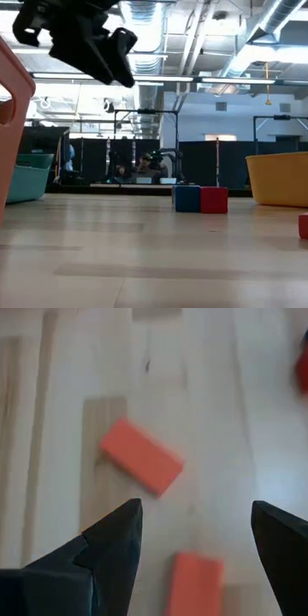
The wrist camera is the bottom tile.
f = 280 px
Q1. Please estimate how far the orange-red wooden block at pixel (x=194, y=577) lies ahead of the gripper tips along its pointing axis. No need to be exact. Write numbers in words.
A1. five centimetres

